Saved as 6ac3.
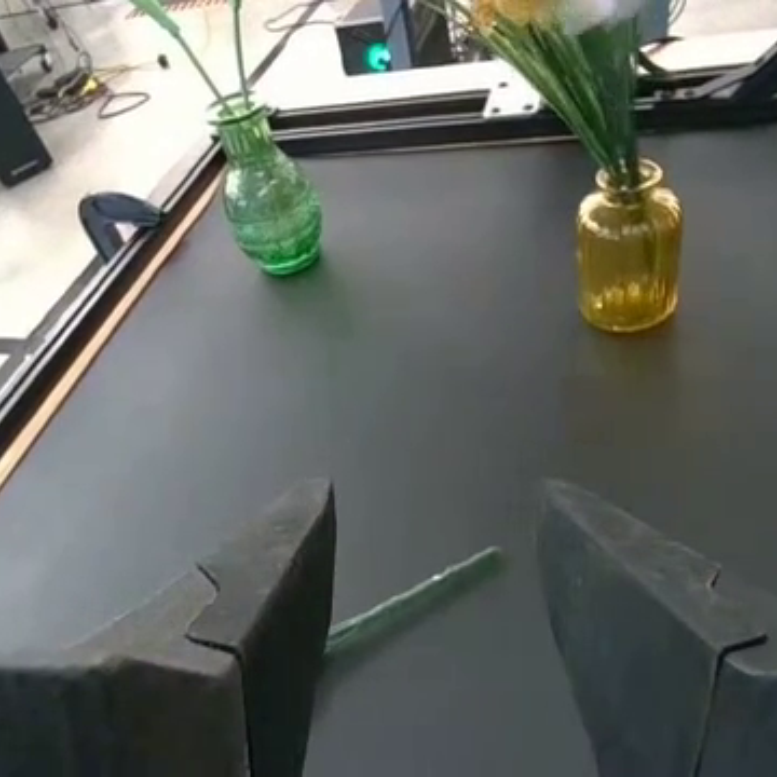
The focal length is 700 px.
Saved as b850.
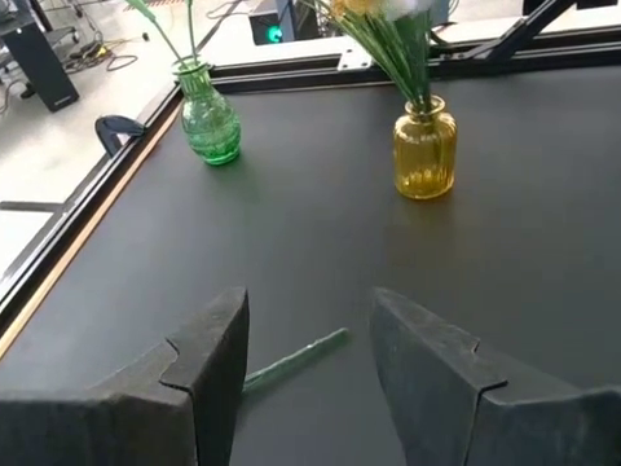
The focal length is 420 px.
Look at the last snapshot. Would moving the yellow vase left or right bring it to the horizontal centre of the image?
Left
